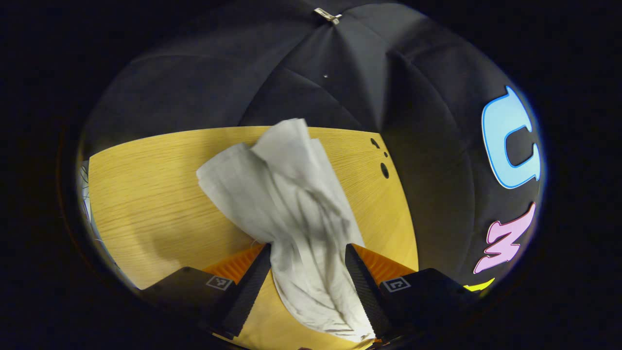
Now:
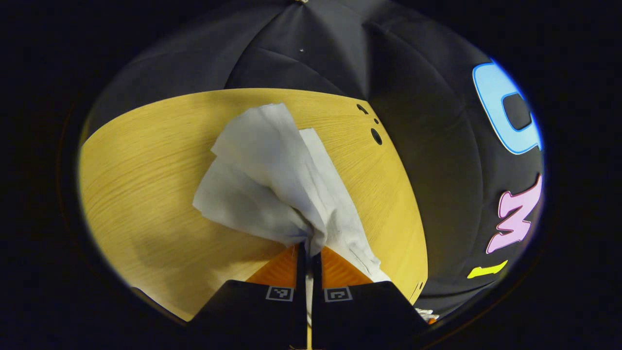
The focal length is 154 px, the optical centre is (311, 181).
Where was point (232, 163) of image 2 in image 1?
[282, 203]
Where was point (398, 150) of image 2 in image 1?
[402, 183]
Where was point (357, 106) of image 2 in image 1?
[371, 140]
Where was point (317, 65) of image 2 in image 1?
[338, 94]
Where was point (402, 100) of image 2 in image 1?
[411, 136]
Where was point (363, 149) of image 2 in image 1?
[373, 184]
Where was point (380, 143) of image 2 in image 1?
[387, 176]
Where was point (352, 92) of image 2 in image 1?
[367, 123]
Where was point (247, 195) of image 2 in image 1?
[291, 228]
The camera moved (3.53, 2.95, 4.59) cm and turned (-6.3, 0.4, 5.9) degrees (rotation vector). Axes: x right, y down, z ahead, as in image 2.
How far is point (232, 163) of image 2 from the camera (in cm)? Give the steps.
Same point in image 1: (282, 203)
Lens distortion: too large to triangulate
Depth by eye: about 11.6 cm
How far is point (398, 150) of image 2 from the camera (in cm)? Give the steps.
Same point in image 1: (402, 183)
Lens distortion: too large to triangulate
Depth by eye: about 47.6 cm
